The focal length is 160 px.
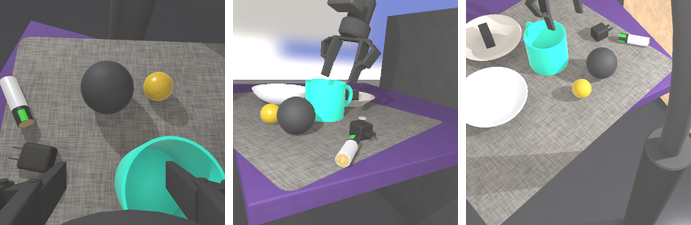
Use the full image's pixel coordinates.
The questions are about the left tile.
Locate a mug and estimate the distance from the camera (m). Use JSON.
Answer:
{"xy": [152, 173], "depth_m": 0.206}

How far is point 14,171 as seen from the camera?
202 mm

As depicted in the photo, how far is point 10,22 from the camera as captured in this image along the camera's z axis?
1.012 metres

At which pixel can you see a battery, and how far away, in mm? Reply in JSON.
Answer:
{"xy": [16, 102], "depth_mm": 208}

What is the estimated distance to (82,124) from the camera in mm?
225

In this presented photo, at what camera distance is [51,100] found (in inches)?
9.17

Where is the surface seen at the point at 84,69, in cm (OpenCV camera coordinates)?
(-4.3, -6.6, 25.2)

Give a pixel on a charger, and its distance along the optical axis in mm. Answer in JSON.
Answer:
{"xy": [36, 157], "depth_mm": 182}

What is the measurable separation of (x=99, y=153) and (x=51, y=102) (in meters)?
0.099

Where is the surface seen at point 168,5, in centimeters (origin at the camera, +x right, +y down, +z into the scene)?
(38.7, -73.6, 113.1)

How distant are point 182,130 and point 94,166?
0.430 feet

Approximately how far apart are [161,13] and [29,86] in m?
1.165

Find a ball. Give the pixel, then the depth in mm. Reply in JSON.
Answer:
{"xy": [107, 87], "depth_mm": 174}

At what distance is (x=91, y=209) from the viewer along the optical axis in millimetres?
194

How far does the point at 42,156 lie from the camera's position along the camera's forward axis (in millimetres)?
182

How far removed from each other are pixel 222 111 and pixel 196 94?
44 mm

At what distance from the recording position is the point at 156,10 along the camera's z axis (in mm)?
1111

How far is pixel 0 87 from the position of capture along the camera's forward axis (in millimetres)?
236
